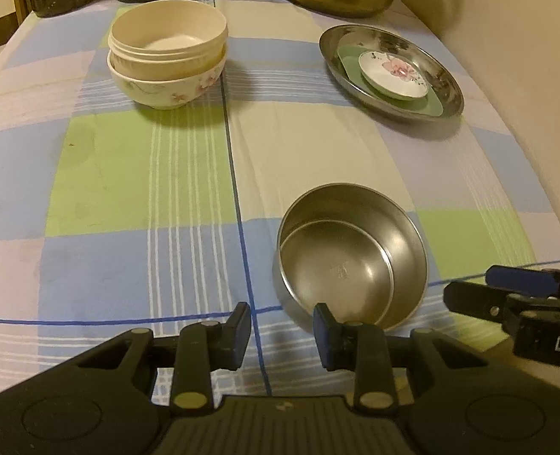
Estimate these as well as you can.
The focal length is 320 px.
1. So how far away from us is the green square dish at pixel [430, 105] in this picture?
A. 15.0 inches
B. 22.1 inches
A. 15.0 inches
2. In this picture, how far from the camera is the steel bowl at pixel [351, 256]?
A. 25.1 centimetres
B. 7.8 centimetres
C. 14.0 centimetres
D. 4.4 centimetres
A. 25.1 centimetres
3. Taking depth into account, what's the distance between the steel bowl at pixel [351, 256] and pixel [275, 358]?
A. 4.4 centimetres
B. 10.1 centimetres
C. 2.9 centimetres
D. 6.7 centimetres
B. 10.1 centimetres
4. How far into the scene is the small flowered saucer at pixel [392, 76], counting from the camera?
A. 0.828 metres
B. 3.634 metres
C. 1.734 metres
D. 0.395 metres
D. 0.395 metres
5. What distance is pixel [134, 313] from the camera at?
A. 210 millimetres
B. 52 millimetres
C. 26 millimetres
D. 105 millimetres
A. 210 millimetres
